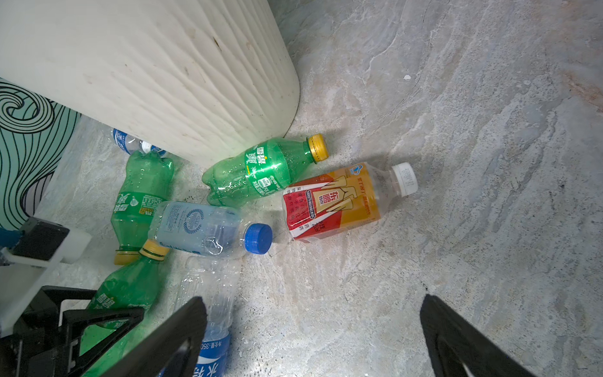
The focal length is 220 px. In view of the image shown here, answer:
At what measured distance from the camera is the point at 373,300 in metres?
0.220

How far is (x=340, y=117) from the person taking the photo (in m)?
0.298

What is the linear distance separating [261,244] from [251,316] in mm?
87

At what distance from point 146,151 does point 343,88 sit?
331 millimetres

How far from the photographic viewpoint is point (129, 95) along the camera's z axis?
184 mm

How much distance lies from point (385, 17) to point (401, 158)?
0.720 feet

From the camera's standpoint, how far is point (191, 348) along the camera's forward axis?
0.088 metres

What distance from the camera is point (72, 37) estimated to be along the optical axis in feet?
0.462

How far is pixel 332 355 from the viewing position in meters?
0.221

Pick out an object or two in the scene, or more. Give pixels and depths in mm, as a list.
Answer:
- red-labelled bottle (332, 201): 207 mm

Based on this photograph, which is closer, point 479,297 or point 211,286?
point 479,297

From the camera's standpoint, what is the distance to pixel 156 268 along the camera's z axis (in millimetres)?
311

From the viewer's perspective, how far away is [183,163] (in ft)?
1.283

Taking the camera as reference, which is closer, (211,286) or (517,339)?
(517,339)

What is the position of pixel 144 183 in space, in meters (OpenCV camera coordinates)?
(-0.228, -0.007, 0.329)

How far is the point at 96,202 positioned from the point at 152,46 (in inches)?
17.22

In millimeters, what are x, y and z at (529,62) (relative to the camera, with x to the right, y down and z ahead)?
(252, -131, 226)

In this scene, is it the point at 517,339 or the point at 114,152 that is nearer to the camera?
the point at 517,339
